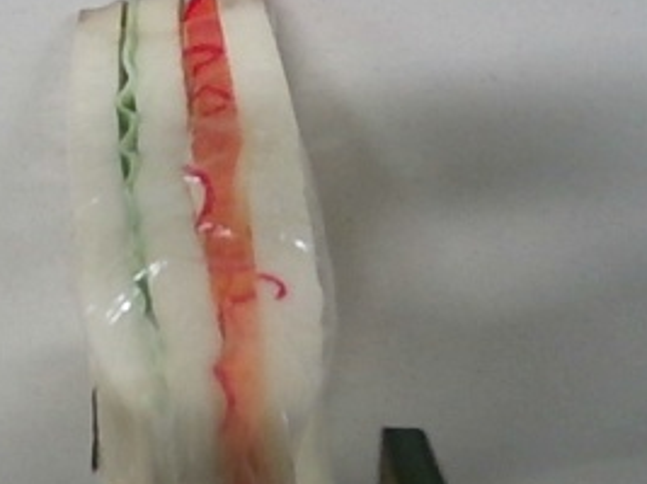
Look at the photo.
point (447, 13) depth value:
0.237 m.
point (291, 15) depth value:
0.234 m.
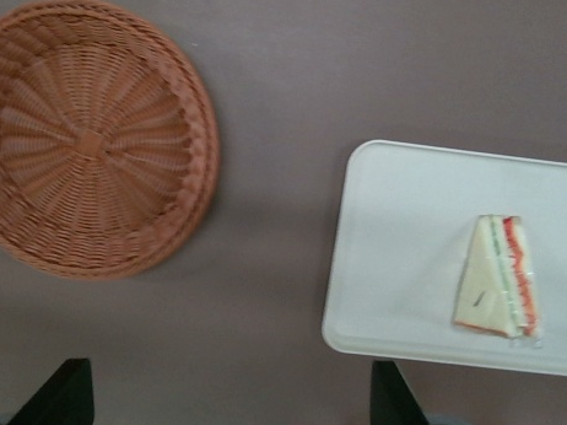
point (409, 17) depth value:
0.524 m.
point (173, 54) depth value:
0.472 m.
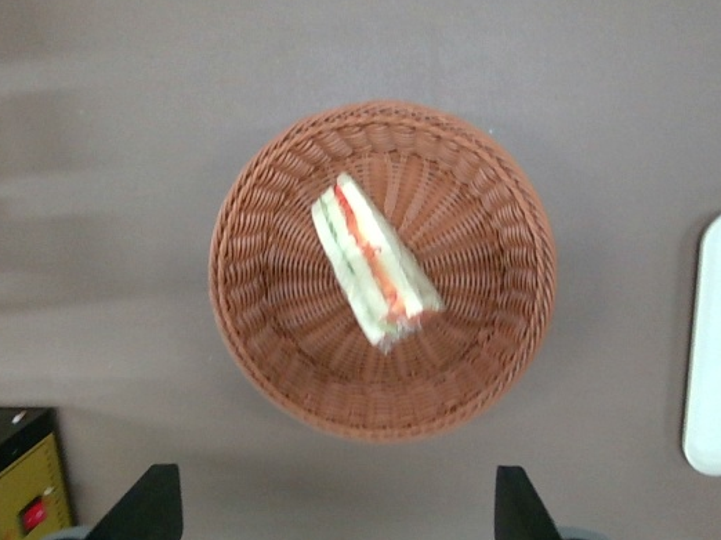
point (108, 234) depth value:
0.520 m.
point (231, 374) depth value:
0.539 m.
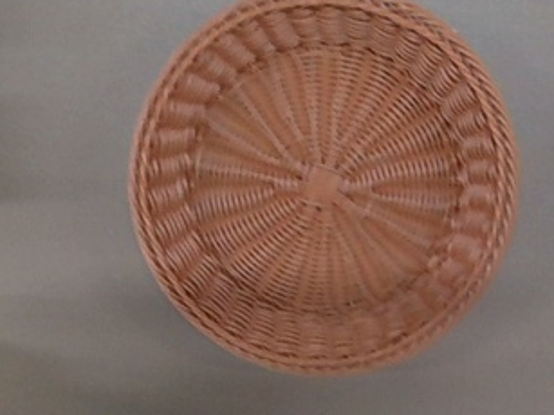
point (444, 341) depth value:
0.596 m.
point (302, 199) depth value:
0.578 m.
